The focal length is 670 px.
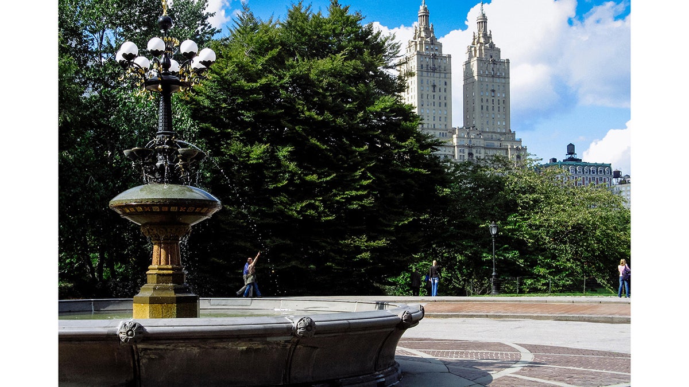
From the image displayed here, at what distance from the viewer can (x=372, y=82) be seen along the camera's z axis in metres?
34.9

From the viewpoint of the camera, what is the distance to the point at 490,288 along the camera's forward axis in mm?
36000

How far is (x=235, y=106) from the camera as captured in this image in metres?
30.9

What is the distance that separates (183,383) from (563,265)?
109 ft

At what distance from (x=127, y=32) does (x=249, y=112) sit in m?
7.37

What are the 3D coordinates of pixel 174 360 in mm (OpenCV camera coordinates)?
(-1540, 1522, 6090)

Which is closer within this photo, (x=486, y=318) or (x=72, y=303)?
(x=72, y=303)

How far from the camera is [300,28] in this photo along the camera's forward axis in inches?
1367

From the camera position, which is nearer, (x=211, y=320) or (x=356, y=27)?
(x=211, y=320)

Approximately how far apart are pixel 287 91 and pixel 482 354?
76.4ft

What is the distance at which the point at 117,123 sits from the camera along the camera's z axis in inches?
1073

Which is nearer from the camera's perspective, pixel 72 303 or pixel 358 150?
pixel 72 303

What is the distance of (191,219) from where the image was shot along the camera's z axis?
8438mm

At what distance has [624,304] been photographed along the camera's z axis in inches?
863

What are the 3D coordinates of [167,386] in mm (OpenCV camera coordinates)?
(-1614, 1763, 6133)

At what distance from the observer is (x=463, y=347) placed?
11.8 metres

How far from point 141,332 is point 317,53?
30659mm

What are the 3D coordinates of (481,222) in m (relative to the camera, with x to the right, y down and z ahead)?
(7.49, 1.57, 36.72)

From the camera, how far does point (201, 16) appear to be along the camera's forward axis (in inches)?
1398

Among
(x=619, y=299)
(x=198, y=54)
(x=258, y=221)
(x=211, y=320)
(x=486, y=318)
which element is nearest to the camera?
(x=211, y=320)

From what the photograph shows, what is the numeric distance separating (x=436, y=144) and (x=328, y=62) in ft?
23.3

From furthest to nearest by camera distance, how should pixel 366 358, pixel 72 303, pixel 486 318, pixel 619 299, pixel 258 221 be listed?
pixel 258 221, pixel 619 299, pixel 486 318, pixel 72 303, pixel 366 358

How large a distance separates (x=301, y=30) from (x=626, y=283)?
65.3 ft
